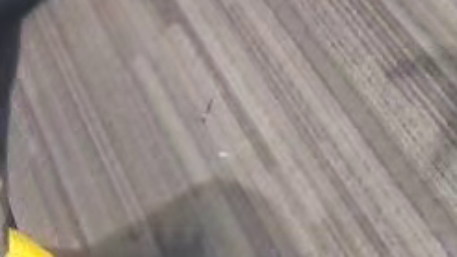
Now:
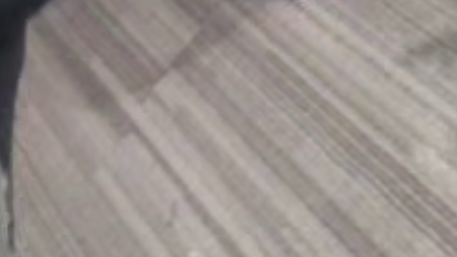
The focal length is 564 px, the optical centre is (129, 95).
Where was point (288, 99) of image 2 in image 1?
[356, 14]
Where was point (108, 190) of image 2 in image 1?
[144, 80]
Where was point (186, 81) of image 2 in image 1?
out of view
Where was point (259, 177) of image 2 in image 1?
[307, 89]
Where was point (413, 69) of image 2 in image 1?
out of view
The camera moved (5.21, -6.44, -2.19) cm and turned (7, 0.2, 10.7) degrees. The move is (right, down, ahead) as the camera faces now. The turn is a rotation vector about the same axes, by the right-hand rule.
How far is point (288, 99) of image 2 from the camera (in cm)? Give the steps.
In image 1: (356, 14)
Lens distortion: small
Without the rotation = (356, 14) rotated by (-7, -0.2, -10.7) degrees = (338, 43)
Shift in y = 43 − 99 = -56 px
Pixels from centre = 43 − 95 = -52 px
Depth = (focal length × move down − pixels from centre × move ahead) / shift = (564 × (-6.44) − (-52) × (-2.19)) / (-56) = (-3632.16 − 113.88) / (-56) = -3746.04 / (-56) = 66.9 cm
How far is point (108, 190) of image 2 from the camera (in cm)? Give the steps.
In image 1: (144, 80)
Lens distortion: small
Without the rotation = (144, 80) rotated by (-7, -0.2, -10.7) degrees = (145, 146)
Shift in y = 146 − 190 = -44 px
Pixels from centre = 146 − 95 = 51 px
Depth = (focal length × move down − pixels from centre × move ahead) / shift = (564 × (-6.44) − 51 × (-2.19)) / (-44) = (-3632.16 − (-111.69)) / (-44) = -3520.47 / (-44) = 80.0 cm
